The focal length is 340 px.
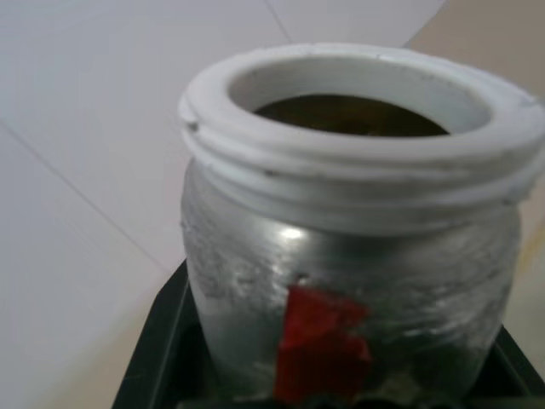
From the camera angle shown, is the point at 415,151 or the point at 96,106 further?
the point at 96,106

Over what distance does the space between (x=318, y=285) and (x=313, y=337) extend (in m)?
0.015

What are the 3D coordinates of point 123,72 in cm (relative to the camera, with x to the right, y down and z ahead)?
(-18.4, -16.5, 40.8)

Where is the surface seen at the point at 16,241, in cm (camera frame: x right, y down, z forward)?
(-29.9, 4.2, 38.6)

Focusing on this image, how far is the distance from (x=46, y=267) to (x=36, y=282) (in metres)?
0.020

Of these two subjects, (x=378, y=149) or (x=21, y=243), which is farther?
(x=21, y=243)

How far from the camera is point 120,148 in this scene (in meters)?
0.419

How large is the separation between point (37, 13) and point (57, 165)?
0.164 meters

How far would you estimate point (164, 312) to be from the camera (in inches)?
2.48

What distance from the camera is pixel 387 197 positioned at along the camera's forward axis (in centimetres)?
12.0

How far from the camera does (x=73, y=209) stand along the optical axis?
40.7cm

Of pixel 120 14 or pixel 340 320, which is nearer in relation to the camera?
pixel 340 320

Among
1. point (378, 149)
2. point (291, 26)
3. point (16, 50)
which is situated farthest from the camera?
point (291, 26)

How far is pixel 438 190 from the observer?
0.433 ft

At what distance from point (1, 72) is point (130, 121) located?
13.4 centimetres

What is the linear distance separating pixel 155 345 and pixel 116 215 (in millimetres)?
408

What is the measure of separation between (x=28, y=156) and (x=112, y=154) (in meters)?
0.088

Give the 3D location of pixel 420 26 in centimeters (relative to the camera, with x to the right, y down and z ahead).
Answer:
(26.8, -32.6, 60.2)

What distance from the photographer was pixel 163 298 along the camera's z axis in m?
0.065

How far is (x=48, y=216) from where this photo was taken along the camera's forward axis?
1.299ft

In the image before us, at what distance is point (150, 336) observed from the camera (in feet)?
0.204

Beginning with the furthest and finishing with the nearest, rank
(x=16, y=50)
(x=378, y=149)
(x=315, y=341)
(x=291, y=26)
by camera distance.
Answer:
(x=291, y=26) > (x=16, y=50) > (x=378, y=149) > (x=315, y=341)

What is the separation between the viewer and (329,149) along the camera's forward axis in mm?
122
